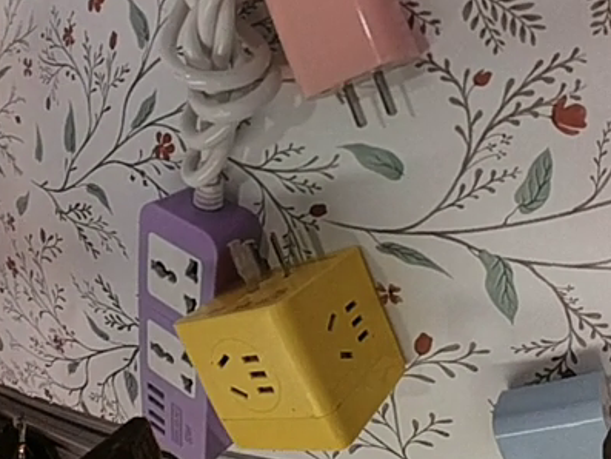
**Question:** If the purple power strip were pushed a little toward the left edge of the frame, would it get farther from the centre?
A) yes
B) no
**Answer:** A)

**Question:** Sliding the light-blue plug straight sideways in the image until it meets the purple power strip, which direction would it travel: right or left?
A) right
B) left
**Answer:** B)

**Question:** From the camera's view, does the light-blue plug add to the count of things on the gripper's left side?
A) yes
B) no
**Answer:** B)

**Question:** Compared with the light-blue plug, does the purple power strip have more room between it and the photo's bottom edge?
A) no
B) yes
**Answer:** B)

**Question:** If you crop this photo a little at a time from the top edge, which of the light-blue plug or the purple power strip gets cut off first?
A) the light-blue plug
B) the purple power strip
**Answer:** B)

